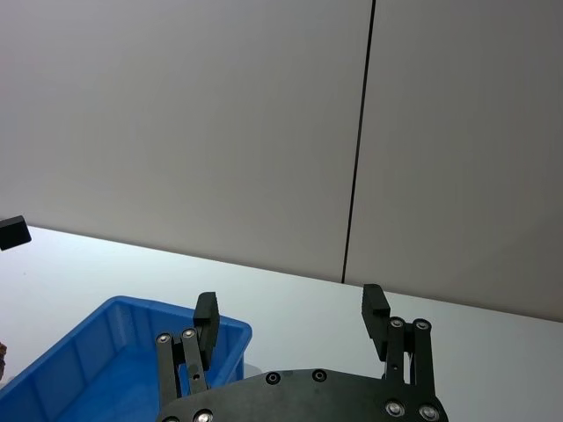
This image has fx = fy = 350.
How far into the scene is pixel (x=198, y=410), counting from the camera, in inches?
4.1
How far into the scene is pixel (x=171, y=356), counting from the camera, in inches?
5.5
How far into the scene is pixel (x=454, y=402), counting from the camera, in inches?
14.5
